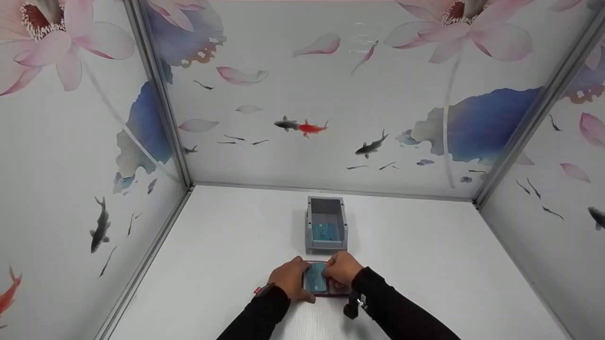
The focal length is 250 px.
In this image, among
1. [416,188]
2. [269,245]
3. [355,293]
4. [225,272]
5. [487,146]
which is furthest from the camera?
[416,188]

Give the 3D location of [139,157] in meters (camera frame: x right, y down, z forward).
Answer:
(-0.482, -0.037, 0.762)

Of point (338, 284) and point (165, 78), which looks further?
point (165, 78)

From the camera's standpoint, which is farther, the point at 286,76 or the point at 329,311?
the point at 286,76

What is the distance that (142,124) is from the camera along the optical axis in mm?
774

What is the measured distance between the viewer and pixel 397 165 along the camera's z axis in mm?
978

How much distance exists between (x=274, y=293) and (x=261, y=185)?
52.9cm

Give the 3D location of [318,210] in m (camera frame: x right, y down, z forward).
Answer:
(0.073, 0.149, 0.908)

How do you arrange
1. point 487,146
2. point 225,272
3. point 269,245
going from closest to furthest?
1. point 225,272
2. point 269,245
3. point 487,146

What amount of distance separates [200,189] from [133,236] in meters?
0.308

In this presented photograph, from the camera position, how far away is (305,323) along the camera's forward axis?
62.3 cm

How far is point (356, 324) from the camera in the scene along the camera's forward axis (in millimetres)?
631

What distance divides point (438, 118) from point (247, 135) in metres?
0.670

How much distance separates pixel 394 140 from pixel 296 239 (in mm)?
503

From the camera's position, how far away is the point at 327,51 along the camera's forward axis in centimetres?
73.0

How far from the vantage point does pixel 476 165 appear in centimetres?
95.1

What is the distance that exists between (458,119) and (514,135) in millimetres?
202

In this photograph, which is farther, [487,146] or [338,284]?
[487,146]

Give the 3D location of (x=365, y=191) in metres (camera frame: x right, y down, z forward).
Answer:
(0.285, 0.094, 1.053)

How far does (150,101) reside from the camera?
0.786 metres

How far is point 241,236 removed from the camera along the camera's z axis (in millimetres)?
831

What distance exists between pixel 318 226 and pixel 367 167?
1.040 ft

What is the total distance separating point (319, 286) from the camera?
687 mm
